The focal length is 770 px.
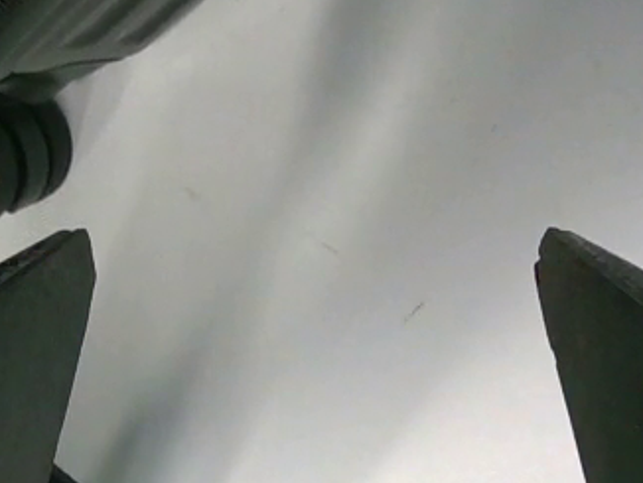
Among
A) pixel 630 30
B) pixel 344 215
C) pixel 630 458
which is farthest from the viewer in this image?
pixel 344 215

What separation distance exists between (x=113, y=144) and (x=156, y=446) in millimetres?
139

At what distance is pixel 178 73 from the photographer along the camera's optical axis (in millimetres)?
315

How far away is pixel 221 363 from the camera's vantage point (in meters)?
0.342

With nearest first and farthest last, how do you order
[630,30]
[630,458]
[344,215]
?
[630,458], [630,30], [344,215]

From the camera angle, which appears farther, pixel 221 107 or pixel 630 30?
pixel 221 107

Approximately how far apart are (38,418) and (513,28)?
203 millimetres

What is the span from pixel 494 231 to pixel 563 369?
14.6cm

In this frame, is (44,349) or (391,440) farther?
(391,440)

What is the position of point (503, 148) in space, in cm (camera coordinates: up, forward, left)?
(3.4, 27.5, -6.5)

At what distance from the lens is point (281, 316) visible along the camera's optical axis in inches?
12.79

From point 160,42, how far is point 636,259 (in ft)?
0.657

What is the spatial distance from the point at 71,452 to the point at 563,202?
0.856 ft

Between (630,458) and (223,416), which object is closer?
(630,458)

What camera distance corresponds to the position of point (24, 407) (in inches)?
4.79

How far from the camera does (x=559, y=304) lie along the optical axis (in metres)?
0.142

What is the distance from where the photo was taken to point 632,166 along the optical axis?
0.857ft

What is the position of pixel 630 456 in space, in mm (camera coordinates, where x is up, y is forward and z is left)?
(-30, 112, -43)

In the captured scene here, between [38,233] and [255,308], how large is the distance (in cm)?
11.3

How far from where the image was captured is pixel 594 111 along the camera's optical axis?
26.1 centimetres

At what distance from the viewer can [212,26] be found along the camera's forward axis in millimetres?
305

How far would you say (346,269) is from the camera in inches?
12.17

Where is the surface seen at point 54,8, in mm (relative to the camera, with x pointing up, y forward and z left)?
(65, 211, 74)
